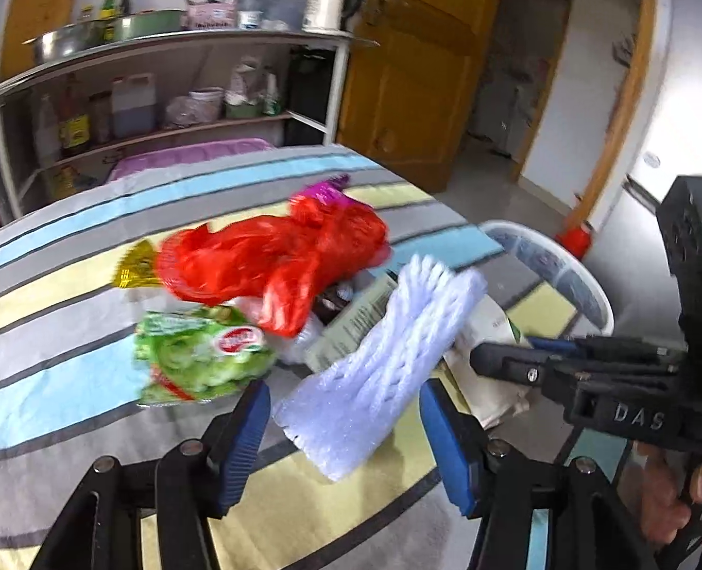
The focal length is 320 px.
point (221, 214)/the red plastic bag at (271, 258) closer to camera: The red plastic bag at (271, 258).
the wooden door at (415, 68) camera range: 107 cm.
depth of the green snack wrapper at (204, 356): 12 cm.
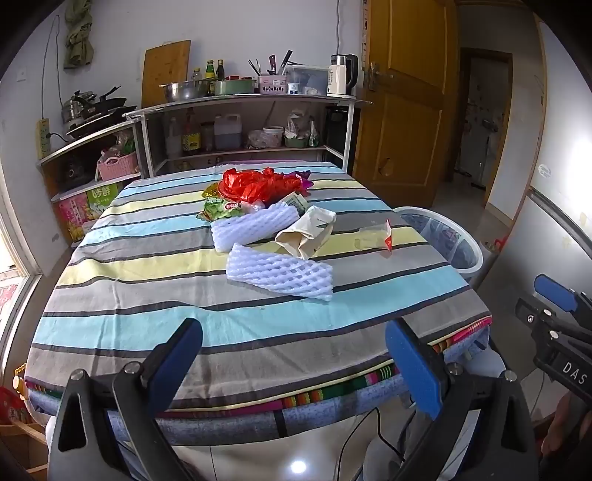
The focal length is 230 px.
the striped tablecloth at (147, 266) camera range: 25 cm.
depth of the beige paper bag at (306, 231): 25 cm.
